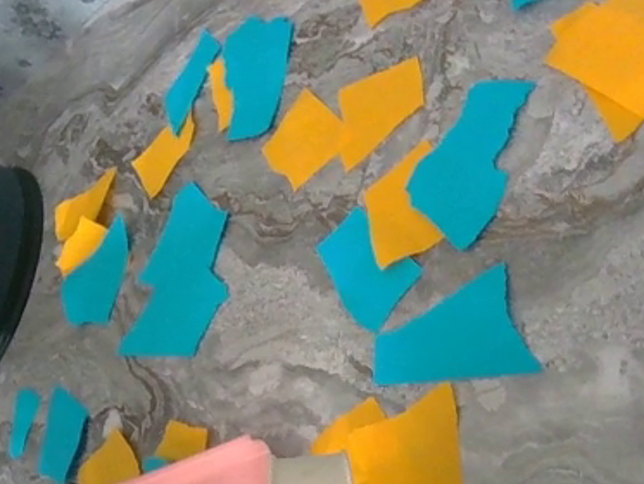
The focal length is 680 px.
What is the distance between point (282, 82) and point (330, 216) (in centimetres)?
10.9

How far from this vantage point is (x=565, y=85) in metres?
0.28

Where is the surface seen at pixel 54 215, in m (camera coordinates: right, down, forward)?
(-0.224, -0.022, 0.569)

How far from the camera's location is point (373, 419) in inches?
11.11

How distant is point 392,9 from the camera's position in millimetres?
365

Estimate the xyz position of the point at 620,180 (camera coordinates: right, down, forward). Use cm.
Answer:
(10.9, -2.2, 24.7)

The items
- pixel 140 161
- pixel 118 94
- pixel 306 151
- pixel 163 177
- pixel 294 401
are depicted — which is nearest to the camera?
pixel 294 401

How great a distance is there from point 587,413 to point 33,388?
0.41 metres

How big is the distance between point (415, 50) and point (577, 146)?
11.1 centimetres

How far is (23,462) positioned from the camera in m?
0.47

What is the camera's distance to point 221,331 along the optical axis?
371 millimetres

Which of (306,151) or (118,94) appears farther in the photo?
(118,94)

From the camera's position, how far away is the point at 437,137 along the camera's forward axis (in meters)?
0.31

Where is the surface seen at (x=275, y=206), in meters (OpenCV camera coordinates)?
(-0.026, -0.019, 0.376)

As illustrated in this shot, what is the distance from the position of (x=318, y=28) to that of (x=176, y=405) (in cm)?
23.3

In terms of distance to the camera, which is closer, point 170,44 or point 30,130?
point 170,44

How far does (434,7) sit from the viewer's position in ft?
1.13

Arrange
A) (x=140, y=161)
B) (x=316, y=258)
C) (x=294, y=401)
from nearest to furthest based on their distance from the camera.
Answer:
1. (x=294, y=401)
2. (x=316, y=258)
3. (x=140, y=161)

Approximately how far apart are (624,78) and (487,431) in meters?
0.14

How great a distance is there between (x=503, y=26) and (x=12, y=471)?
0.43 meters

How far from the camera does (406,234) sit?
0.30 m

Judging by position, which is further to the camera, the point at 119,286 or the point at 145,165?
the point at 145,165

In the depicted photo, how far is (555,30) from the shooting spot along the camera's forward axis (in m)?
0.29
